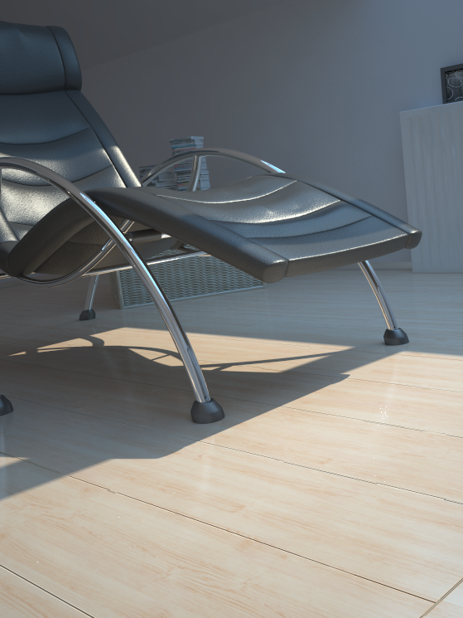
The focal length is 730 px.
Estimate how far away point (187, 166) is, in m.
3.745
